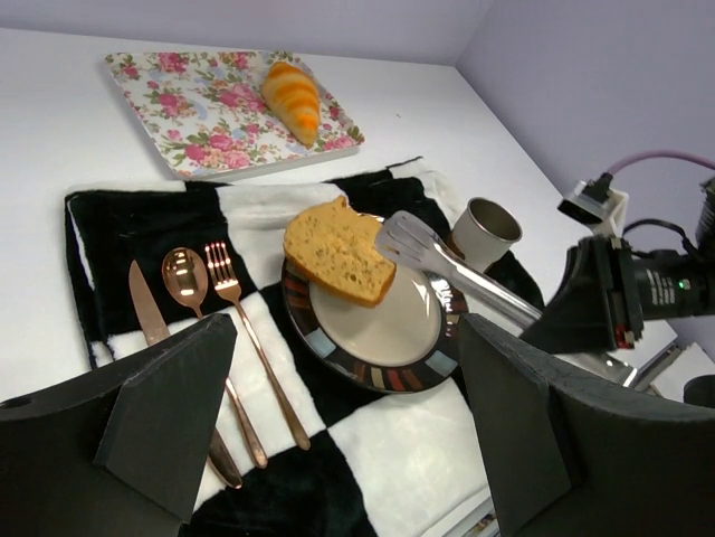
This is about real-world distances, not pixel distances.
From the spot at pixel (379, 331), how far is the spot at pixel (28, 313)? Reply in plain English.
The Euclidean distance from the spot at pixel (379, 331) to the spot at pixel (28, 313) measures 0.310 metres.

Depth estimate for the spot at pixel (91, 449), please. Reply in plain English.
The distance between the camera and the spot at pixel (91, 449) comes out to 0.071 metres.

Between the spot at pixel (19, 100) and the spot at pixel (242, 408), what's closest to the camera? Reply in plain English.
In this photo, of the spot at pixel (19, 100) and the spot at pixel (242, 408), the one closer to the camera is the spot at pixel (242, 408).

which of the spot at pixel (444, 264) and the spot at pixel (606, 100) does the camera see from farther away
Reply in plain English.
Out of the spot at pixel (444, 264) and the spot at pixel (606, 100), the one further from the camera is the spot at pixel (606, 100).

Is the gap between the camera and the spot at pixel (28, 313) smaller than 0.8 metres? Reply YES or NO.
YES

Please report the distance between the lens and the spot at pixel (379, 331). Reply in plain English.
The camera is separated from the spot at pixel (379, 331) by 0.465 metres.

